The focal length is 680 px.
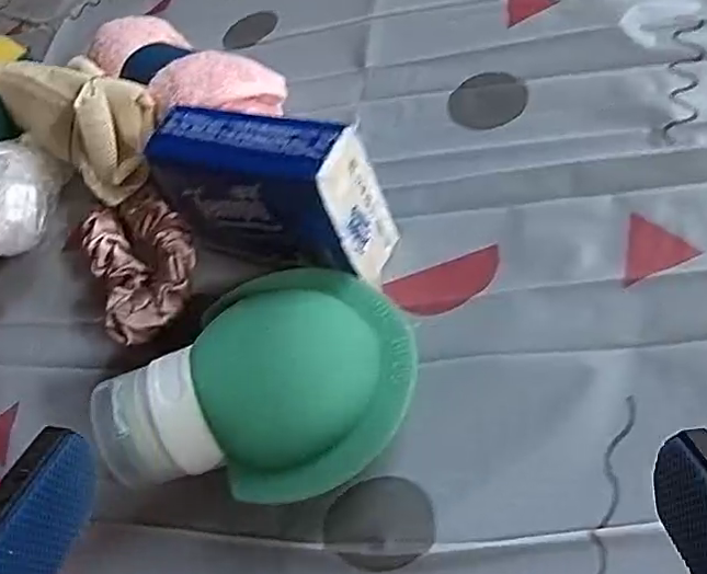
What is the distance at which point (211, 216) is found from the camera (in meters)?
0.22

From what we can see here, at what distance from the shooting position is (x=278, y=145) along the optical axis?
7.42 inches

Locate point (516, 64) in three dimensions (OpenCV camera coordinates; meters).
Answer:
(0.063, -0.085, 0.245)

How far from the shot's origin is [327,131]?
0.18 m

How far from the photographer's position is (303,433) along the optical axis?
169 mm

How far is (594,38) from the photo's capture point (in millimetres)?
237

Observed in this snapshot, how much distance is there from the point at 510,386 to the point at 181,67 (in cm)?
17.5

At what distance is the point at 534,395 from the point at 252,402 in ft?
0.24

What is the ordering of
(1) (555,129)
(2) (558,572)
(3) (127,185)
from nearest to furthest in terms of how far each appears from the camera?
1. (2) (558,572)
2. (1) (555,129)
3. (3) (127,185)

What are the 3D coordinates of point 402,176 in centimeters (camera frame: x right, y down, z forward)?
(1.7, -3.8, 23.4)

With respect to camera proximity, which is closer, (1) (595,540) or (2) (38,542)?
(2) (38,542)

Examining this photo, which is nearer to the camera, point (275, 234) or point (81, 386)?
point (275, 234)

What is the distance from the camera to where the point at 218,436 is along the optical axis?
0.17 metres

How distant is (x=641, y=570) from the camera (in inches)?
5.58

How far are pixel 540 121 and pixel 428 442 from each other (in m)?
0.12

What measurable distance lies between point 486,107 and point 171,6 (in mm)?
239

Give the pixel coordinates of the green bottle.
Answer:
(292,390)

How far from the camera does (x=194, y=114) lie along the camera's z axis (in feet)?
0.69
